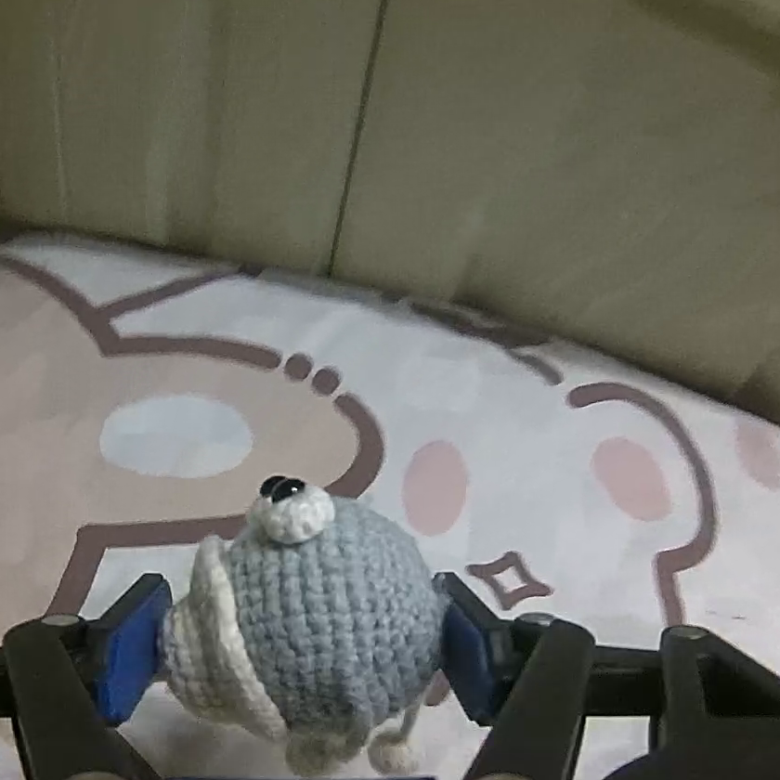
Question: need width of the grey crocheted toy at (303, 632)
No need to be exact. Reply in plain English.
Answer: Close to 5 cm.

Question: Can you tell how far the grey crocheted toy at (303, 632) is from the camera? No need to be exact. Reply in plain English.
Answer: It's 12 cm away.

